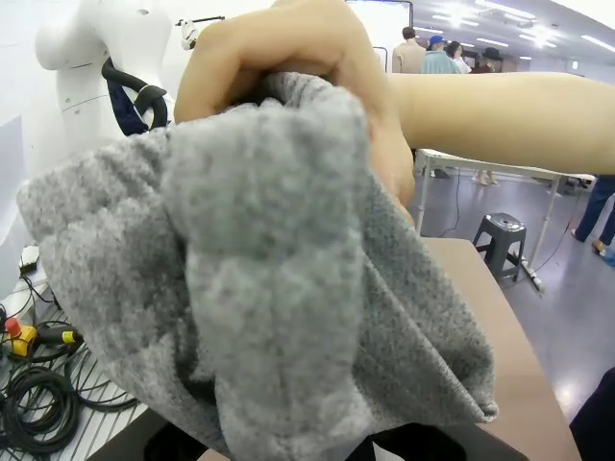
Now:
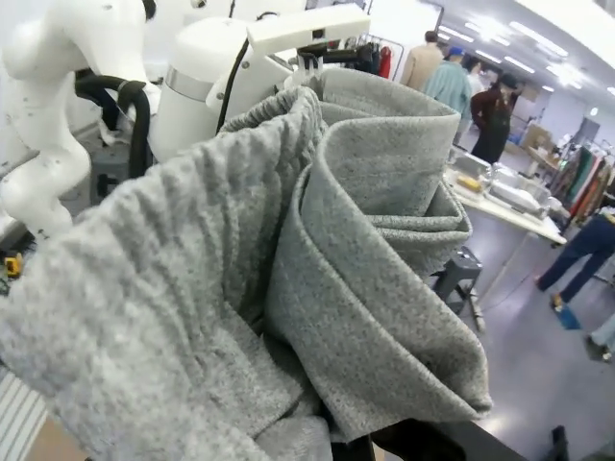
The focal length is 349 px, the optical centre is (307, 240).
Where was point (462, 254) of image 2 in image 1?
[504, 220]
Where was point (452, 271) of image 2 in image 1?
[500, 237]
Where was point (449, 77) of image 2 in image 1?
[437, 65]
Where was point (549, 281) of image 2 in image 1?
[586, 231]
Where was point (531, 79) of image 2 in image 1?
[508, 52]
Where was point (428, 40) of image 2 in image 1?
[406, 37]
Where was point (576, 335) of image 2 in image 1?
out of view
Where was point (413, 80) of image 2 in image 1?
hidden
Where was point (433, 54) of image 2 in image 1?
[415, 48]
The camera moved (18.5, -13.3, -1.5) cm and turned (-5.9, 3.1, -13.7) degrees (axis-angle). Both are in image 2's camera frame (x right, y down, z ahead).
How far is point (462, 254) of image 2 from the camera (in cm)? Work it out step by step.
In image 1: (504, 220)
Lens distortion: too large to triangulate
Estimated depth ≈ 210.3 cm
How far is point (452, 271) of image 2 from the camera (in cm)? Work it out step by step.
In image 1: (500, 237)
Lens distortion: too large to triangulate
Estimated depth ≈ 202.3 cm
